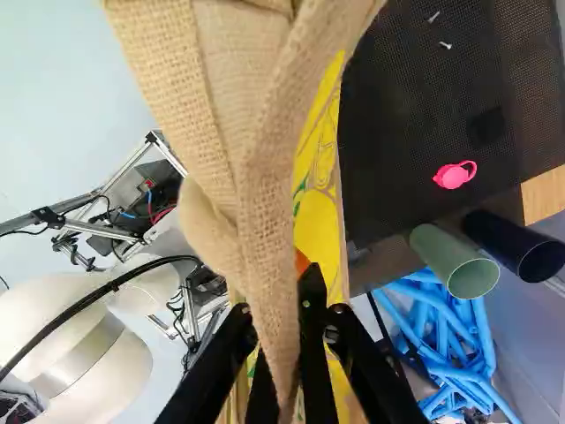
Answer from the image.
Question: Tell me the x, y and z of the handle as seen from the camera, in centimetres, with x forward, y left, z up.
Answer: 45.4, -38.4, 12.6

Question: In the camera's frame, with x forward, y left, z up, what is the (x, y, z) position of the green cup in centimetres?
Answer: 39.8, -34.5, -10.2

